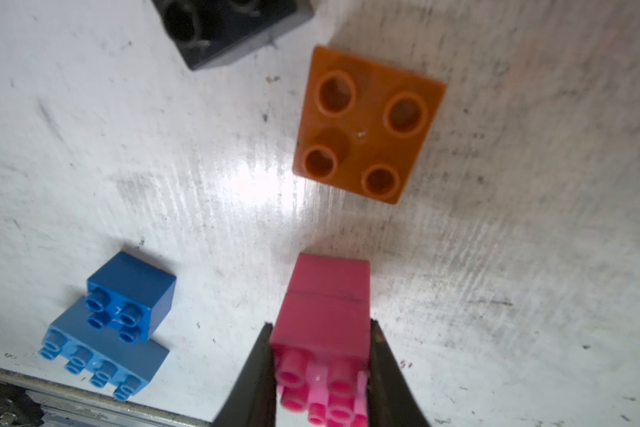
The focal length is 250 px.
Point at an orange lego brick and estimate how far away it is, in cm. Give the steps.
Position in the image: (371, 104)
Edges: (302, 108), (421, 144)
Apparent size = √((421 - 302)² + (144 - 108)²) = 124 px
True size ≈ 3.1 cm
Depth = focal length · true size / apparent size = 250 · 3.1 / 124 = 6.2 cm
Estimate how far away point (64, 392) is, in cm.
23.4
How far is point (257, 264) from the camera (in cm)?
11.9
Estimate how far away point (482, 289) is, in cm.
10.6
